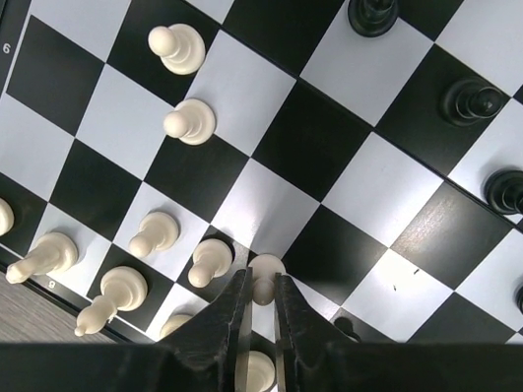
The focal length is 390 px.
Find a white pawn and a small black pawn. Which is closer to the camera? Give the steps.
White pawn: at (124, 286), depth ≈ 15.7 cm
Small black pawn: at (511, 192), depth ≈ 12.4 cm
Depths: 12.4 < 15.7
Answer: small black pawn
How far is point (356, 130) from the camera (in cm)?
13.4
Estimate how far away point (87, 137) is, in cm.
14.8
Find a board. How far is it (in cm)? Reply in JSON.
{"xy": [332, 169], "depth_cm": 14.0}
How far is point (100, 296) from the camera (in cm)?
14.8
